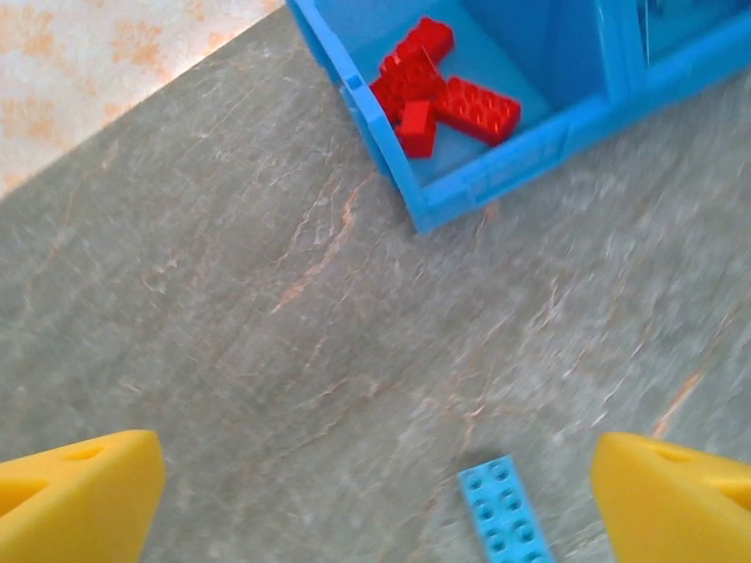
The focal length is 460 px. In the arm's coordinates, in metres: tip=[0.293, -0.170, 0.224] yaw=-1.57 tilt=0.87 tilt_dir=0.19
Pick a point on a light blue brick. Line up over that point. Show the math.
Light blue brick: pixel (505, 510)
Going straight down, the gripper lands at: (458, 469)
Gap right in the image ~ 0.025 m
Gap up in the image ~ -0.022 m
Image right, in the arm's axes = (cos(yaw), sin(yaw)) = (cos(-1.57), sin(-1.57)) = (0.001, -1.000)
Image up, in the arm's axes = (-sin(yaw), cos(yaw)) = (1.000, 0.001)
Move = gap right * image right + gap up * image up = 0.025 * (0.001, -1.000) + (-0.022) * (1.000, 0.001) = (-0.022, -0.025) m
Goal = tip + move = (0.293, -0.170) + (-0.022, -0.025) = (0.271, -0.195) m
Distance to move = sqrt((-0.022)**2 + (-0.025)**2) = 0.033 m
Lined up before the move (within 0.02 m)? 0.033 >= 0.02, so no
